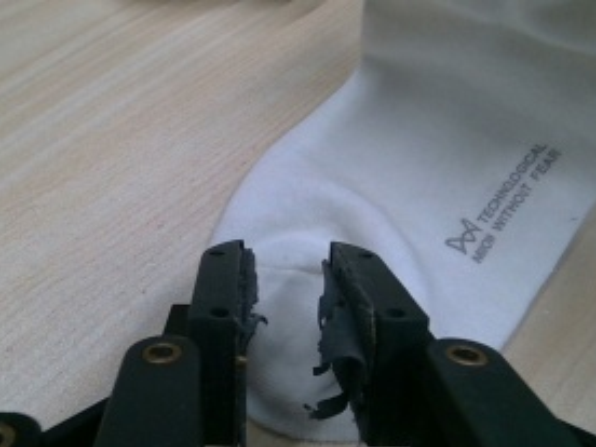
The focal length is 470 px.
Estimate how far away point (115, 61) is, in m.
0.154
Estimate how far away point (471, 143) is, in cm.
14.6
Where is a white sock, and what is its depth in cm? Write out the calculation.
Position in the image: (450, 165)
Opposite edges: (335, 92), (550, 270)
Apparent span = √((550 − 335)² + (270 − 92)²) = 279 px
True span ≈ 8.3 cm
Distance from the camera = focal length × true span / apparent span = 470 × 8.3 / 279 = 14.0 cm
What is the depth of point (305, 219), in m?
0.116
